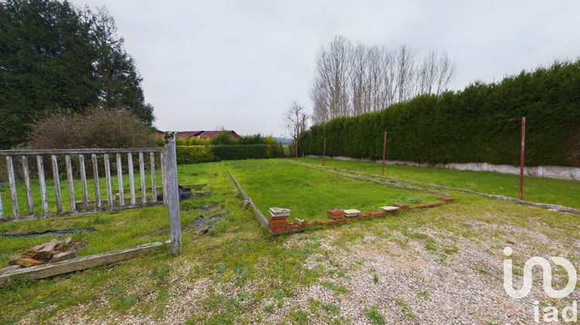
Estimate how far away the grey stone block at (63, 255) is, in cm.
207.0
